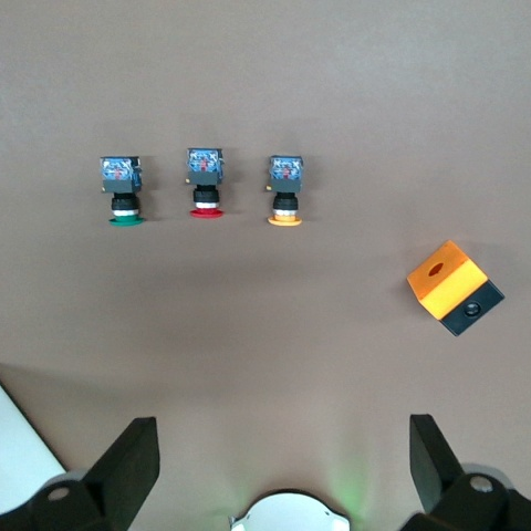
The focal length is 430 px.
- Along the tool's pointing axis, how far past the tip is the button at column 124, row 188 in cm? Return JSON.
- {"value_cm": 33}
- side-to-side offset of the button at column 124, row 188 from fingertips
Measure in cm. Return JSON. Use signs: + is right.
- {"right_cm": -20}
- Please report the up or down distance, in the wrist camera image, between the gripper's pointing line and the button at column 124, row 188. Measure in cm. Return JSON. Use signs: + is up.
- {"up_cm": 11}
